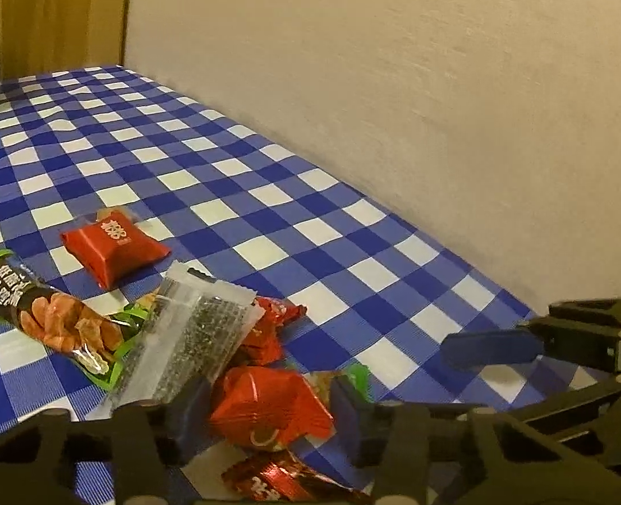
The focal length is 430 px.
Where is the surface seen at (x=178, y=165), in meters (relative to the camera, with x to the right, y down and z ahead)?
(-0.117, -0.079, 0.366)

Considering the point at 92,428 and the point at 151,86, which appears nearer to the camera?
the point at 92,428

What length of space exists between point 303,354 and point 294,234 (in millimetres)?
114

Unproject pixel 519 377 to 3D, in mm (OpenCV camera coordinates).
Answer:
(136, 77, 244)

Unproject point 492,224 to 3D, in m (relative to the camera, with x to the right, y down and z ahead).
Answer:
(0.143, -0.024, 0.317)

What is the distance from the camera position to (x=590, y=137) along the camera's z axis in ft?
0.792

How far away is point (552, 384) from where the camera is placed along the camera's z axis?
0.245 m

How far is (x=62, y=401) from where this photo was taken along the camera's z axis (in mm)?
166

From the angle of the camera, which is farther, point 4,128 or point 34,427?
point 4,128

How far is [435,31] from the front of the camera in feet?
0.964

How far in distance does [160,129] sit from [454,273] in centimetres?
32.4

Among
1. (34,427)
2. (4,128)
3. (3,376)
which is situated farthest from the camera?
(4,128)

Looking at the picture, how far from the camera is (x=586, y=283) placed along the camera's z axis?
10.68 inches

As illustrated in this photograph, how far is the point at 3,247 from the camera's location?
9.27 inches

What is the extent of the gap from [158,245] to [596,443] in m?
0.255

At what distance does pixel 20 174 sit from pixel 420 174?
13.60 inches

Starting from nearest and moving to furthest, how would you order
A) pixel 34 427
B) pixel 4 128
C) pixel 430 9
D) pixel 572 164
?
pixel 34 427 < pixel 572 164 < pixel 430 9 < pixel 4 128

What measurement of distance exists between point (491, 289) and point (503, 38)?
7.47 inches

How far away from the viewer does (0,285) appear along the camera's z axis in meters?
0.185

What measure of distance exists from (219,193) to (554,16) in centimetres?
29.3

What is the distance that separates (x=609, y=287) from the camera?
0.259 metres

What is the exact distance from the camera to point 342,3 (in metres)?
0.338
